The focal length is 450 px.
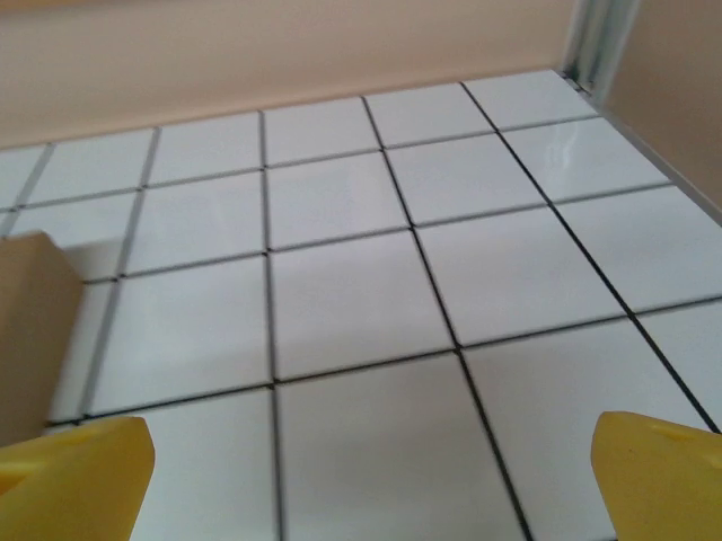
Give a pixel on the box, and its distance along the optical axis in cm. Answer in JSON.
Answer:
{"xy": [28, 327], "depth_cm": 23.0}

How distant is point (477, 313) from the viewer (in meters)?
0.254

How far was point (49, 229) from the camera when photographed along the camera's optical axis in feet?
1.093

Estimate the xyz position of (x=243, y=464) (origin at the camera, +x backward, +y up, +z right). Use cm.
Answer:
(-20.6, -8.8, -5.5)

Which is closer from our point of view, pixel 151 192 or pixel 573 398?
pixel 573 398

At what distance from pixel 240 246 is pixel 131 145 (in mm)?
191

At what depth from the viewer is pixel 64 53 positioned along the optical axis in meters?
0.400

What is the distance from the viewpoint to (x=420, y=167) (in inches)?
13.82

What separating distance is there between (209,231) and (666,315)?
292 mm

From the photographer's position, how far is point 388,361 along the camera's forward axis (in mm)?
237

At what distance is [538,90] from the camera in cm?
41.9

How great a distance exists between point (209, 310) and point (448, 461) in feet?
0.527

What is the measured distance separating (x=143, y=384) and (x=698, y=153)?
43.8 cm

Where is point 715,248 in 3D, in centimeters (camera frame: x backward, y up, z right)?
(-27.3, 1.7, 22.0)

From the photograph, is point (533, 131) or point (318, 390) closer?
point (318, 390)

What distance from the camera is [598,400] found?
21.4 cm

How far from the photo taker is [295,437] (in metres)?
0.212

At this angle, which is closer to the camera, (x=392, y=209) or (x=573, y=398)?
(x=573, y=398)
